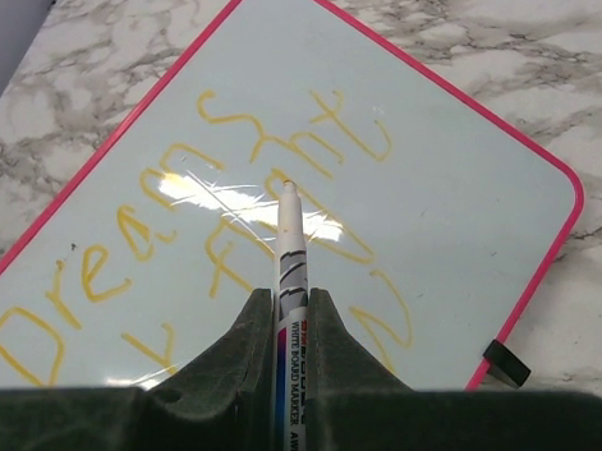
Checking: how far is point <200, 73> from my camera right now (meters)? 0.338 m
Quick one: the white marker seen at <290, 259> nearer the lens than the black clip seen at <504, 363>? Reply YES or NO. YES
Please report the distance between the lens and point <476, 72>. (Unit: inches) 17.4 in
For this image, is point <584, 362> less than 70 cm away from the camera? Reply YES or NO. YES
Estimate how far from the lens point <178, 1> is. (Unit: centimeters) 66.1 cm
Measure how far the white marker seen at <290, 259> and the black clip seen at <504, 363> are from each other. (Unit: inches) 8.5 in
